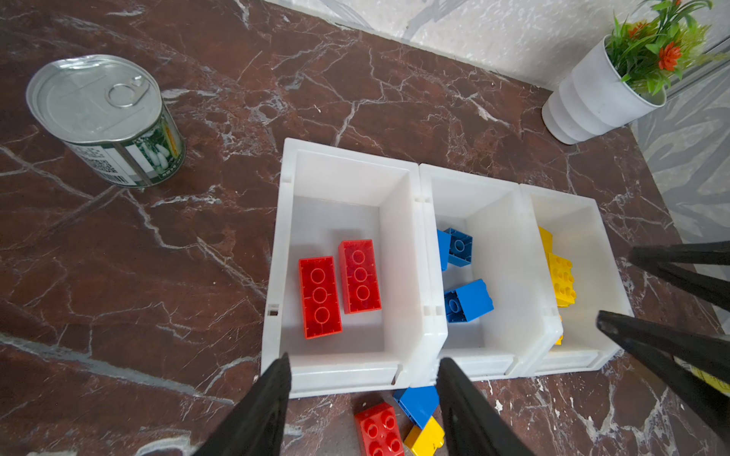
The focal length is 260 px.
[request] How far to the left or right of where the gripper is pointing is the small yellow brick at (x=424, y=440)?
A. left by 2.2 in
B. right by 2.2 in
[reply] B.
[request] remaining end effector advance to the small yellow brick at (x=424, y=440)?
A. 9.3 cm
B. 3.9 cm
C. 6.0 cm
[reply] C.
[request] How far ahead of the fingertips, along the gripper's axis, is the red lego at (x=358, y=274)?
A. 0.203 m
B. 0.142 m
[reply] B.
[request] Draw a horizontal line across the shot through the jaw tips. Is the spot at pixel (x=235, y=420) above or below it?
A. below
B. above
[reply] A.
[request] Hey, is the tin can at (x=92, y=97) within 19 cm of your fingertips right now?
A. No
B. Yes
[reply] A.
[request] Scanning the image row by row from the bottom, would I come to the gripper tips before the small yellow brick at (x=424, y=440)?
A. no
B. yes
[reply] A.
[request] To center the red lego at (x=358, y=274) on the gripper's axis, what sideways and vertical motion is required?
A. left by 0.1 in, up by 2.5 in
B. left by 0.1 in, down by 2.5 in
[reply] B.
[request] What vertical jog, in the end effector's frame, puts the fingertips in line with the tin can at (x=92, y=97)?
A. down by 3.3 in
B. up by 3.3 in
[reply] B.
